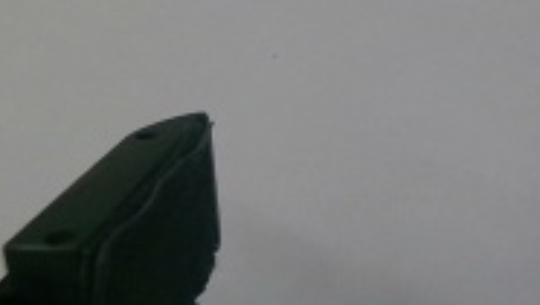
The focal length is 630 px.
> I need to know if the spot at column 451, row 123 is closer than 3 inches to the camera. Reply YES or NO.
NO
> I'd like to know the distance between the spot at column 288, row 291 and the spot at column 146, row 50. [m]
0.101
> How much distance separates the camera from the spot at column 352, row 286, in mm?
140
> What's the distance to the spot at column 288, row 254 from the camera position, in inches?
5.9
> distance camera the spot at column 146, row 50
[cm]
20.9
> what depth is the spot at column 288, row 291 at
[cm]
14.2
